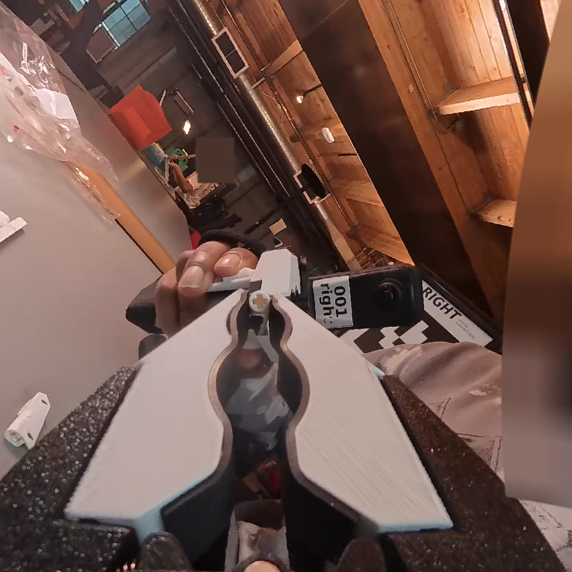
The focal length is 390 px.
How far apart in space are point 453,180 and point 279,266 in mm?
4778

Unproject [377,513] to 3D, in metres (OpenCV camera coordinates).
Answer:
(0.015, 0.038, 0.061)

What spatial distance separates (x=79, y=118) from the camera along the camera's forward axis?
3.289 feet

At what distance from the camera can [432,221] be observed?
183.87 inches

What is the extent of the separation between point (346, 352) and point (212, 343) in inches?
1.39

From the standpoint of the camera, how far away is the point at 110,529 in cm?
5.6

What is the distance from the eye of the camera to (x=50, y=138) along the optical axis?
0.484 m

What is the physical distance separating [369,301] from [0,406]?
9.54 inches

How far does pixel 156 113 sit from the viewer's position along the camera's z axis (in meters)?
2.722

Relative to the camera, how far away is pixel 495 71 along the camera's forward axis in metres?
3.666

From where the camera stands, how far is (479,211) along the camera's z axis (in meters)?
4.597

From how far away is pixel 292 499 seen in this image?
68 mm

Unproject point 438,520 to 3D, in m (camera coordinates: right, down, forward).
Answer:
(0.025, 0.039, 0.061)

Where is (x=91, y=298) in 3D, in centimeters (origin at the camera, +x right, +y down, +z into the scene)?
(-19.6, 1.5, 38.2)

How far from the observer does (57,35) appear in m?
4.342
